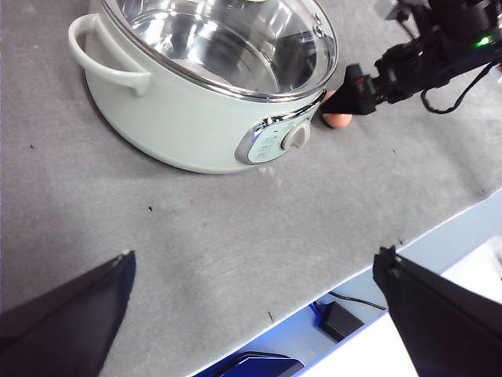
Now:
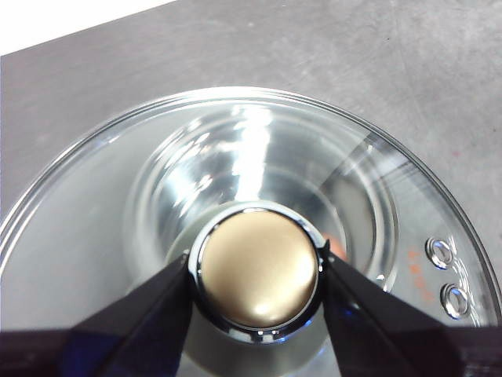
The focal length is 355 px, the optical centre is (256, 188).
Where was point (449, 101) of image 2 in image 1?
[373, 52]
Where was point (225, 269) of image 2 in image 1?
out of view
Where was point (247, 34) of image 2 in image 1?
out of view
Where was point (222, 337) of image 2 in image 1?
out of view
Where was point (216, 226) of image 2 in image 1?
out of view
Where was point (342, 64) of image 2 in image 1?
out of view
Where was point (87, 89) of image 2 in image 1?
out of view
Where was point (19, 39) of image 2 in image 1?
out of view
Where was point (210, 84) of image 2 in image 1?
out of view
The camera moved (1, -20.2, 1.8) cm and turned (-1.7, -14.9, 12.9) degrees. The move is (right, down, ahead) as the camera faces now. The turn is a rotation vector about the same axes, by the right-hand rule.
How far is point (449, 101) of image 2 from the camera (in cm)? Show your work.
In image 1: (373, 52)
Lens distortion: small
Corrected for the turn = (373, 52) rotated by (1.7, 14.9, -12.9) degrees = (448, -15)
Parallax in y = -15 − 101 = -116 px
Pixels from centre = -15 − 188 = -203 px
Depth = (focal length × move down − pixels from centre × move ahead) ÷ parallax = (355 × (-20.2) − (-203) × 1.8) ÷ (-116) = (-7171 − (-365.4)) ÷ (-116) = -6805.6 ÷ (-116) = 58.7 cm
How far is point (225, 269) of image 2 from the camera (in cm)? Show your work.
In image 1: out of view, so can't triangulate
Depth ≈ 10.6 cm
